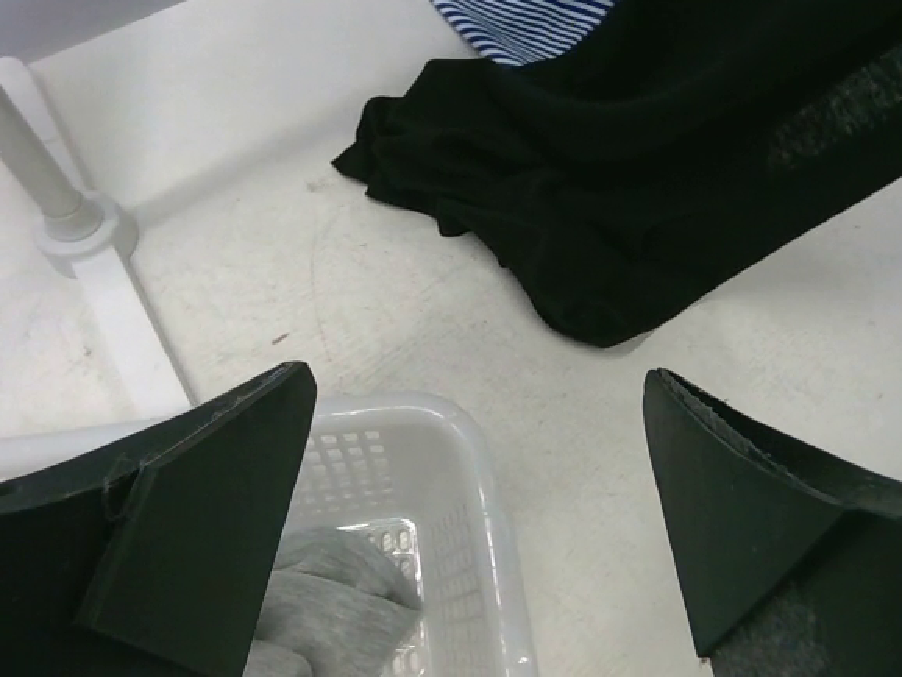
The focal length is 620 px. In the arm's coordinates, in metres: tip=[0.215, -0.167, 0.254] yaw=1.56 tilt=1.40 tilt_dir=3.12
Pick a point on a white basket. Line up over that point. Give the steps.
White basket: at (397, 467)
Where the gripper would land: (467, 502)
Error right in the image ~ -0.036 m
Error up in the image ~ 0.025 m
Image right, in the arm's axes = (cos(yaw), sin(yaw)) = (cos(1.56), sin(1.56)) = (0.011, 1.000)
Image up, in the arm's axes = (-sin(yaw), cos(yaw)) = (-1.000, 0.011)
Move = error right * image right + error up * image up = -0.036 * (0.011, 1.000) + 0.025 * (-1.000, 0.011) = (-0.025, -0.036) m
Target = tip + move = (0.215, -0.167) + (-0.025, -0.036) = (0.190, -0.203) m
Distance to move = sqrt((-0.025)**2 + (-0.036)**2) = 0.044 m
Lined up before the move (within 0.02 m)? 0.044 >= 0.02, so no
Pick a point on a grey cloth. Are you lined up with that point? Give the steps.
Grey cloth: at (337, 610)
Where the gripper would land: (467, 502)
Error right in the image ~ -0.065 m
Error up in the image ~ -0.041 m
Image right, in the arm's axes = (cos(yaw), sin(yaw)) = (cos(1.56), sin(1.56)) = (0.011, 1.000)
Image up, in the arm's axes = (-sin(yaw), cos(yaw)) = (-1.000, 0.011)
Move = error right * image right + error up * image up = -0.065 * (0.011, 1.000) + (-0.041) * (-1.000, 0.011) = (0.040, -0.065) m
Target = tip + move = (0.215, -0.167) + (0.040, -0.065) = (0.255, -0.232) m
Distance to move = sqrt(0.040**2 + (-0.065)**2) = 0.076 m
Lined up (within 0.02 m)? 0.076 >= 0.02, so no
